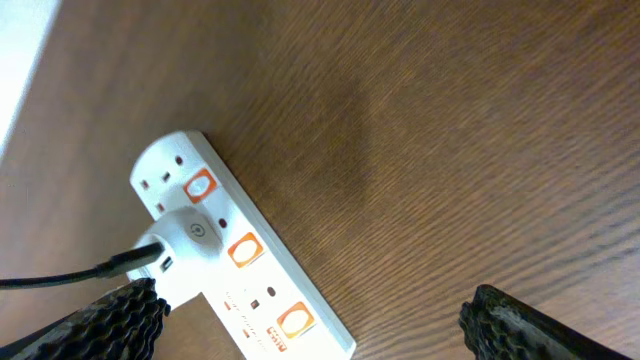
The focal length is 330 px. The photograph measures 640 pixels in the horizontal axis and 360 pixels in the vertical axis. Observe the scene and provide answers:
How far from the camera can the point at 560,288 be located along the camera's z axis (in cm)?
16.1

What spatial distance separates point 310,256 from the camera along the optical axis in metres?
0.219

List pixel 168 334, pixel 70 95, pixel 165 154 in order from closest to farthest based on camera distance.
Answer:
pixel 165 154, pixel 168 334, pixel 70 95

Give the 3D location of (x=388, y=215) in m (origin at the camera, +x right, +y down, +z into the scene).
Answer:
(0.043, 0.022, 0.194)

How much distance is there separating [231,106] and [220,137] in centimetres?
2.5

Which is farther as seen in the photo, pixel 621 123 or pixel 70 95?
pixel 70 95

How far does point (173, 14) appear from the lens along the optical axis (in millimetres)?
247

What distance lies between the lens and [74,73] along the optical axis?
30.7 cm

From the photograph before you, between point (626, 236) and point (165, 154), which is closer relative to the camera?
point (626, 236)

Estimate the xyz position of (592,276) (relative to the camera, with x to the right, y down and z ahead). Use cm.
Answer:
(13.3, 4.7, 15.5)

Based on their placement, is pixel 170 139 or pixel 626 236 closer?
pixel 626 236

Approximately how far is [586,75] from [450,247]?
0.343ft

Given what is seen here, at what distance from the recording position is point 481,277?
176mm

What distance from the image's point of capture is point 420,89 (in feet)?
0.587

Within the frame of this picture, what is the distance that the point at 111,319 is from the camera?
0.242ft

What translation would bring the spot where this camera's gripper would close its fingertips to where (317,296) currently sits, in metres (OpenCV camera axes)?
(0.001, 0.042, 0.118)

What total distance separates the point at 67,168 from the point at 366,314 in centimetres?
32.7

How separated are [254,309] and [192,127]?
0.143 metres

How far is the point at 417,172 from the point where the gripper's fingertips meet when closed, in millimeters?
113

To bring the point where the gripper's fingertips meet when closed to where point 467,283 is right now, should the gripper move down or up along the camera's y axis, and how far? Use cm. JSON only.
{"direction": "down", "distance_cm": 2.3}

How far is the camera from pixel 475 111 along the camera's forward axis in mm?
168

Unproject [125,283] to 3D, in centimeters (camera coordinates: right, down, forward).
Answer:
(-18.4, 10.0, 30.9)

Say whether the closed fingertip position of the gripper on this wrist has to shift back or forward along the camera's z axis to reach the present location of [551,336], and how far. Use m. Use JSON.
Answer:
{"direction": "back", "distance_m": 0.031}

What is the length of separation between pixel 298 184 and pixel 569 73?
0.512 feet

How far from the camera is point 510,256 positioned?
0.555ft

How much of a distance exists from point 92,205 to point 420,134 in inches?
12.43

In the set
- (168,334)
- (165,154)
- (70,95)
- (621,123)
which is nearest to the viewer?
(621,123)
